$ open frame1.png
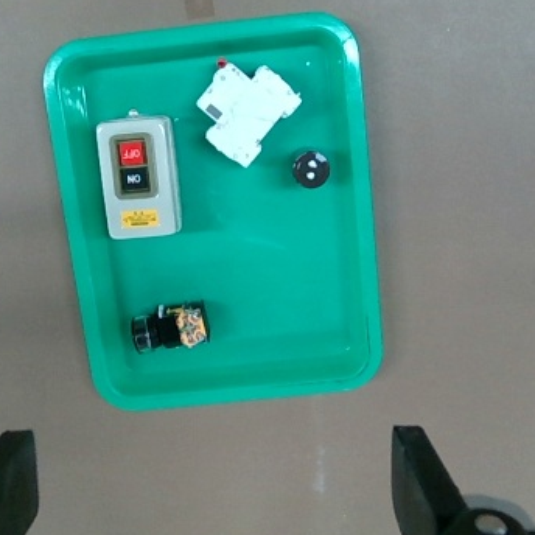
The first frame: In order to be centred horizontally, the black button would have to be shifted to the right.
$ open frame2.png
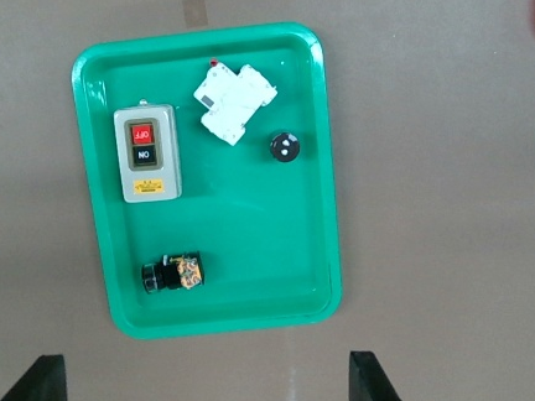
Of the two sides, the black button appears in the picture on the left.
